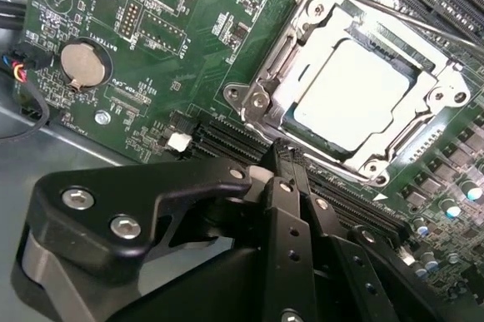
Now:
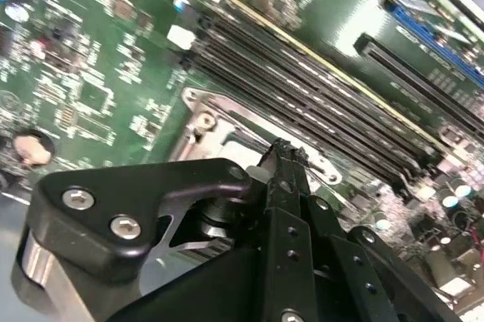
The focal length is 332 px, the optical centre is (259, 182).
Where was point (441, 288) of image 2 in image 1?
out of view
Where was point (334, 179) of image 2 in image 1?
[462, 98]
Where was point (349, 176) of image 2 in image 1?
[479, 95]
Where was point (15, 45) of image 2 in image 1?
out of view
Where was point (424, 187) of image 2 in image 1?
out of view
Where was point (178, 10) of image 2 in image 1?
out of view
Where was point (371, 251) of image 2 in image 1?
on the gripper
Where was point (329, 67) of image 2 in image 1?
out of view
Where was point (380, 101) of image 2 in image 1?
out of view
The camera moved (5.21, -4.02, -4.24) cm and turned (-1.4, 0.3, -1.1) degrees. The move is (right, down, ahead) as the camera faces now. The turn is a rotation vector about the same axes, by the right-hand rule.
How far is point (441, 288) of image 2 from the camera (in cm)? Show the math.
Match in image 1: out of view, so can't triangulate
Estimated depth: about 21.1 cm
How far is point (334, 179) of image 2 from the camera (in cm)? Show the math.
Match in image 1: (462, 98)
Lens distortion: small
Without the rotation = (462, 98) rotated by (1.4, -0.3, 1.1) degrees = (463, 94)
Parallax in x = 463 - 334 = 129 px
Pixels from centre = 463 - 259 = 204 px
Depth = (focal length * move right - pixels from centre * move ahead) / parallax = (332 * 5.21 - 204 * (-4.24)) / 129 = (1729.72 - (-864.96)) / 129 = 2594.68 / 129 = 20.1 cm
